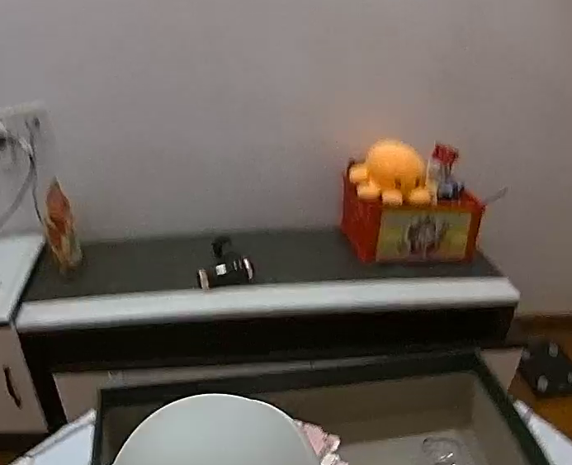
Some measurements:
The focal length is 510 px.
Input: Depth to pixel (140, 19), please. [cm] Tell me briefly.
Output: The depth of pixel (140, 19) is 110.0 centimeters.
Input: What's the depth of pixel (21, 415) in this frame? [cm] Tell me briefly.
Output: The distance from the camera to pixel (21, 415) is 104.1 centimeters.
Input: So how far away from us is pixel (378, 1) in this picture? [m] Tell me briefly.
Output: Pixel (378, 1) is at a depth of 1.195 meters.
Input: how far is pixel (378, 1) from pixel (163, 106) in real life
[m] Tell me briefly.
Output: The direct distance between pixel (163, 106) and pixel (378, 1) works out to 0.610 meters.
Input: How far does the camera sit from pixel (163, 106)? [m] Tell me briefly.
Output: The depth of pixel (163, 106) is 1.198 meters.
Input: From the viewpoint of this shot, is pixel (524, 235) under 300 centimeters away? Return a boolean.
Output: True
